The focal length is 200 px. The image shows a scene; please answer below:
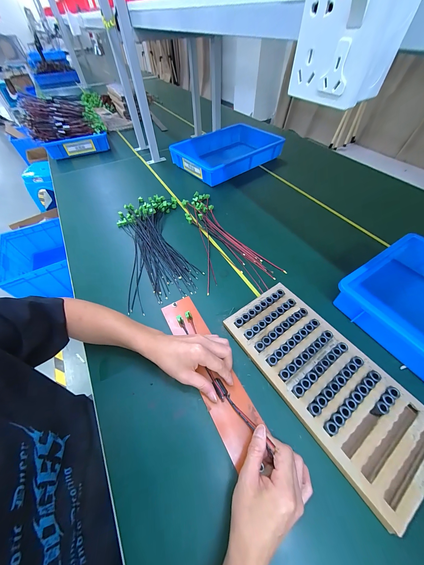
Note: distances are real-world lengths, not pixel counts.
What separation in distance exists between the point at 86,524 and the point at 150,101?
5.901 ft

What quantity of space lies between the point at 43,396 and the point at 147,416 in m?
0.163

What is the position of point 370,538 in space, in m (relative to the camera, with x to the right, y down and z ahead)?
(0.211, 0.341, 0.266)

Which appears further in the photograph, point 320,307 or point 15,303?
point 320,307

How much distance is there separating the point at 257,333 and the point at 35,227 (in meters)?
1.237

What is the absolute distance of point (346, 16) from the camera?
0.175 m

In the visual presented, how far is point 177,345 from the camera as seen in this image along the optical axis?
0.340m

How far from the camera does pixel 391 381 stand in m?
0.348

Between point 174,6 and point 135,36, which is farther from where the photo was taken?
point 135,36

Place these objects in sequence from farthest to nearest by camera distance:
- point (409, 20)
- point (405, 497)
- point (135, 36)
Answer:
point (135, 36), point (405, 497), point (409, 20)

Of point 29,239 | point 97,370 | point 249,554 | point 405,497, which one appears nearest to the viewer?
point 249,554

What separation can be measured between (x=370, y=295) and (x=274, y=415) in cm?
36.1

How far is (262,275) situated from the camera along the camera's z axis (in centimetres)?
53.4

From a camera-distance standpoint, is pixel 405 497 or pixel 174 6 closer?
pixel 405 497

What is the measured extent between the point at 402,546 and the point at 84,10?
1777mm

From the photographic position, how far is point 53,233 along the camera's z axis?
107.5 centimetres

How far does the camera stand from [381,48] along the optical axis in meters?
0.177

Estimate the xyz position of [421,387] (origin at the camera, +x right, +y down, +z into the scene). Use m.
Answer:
(0.381, 0.192, 0.364)

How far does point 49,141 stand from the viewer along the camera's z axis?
2.743 ft

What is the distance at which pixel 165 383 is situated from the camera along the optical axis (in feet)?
1.242

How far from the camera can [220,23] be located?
34.0 cm

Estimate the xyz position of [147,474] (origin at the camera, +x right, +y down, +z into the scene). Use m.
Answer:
(-0.100, 0.296, 0.308)

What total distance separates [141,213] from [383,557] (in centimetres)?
83.9
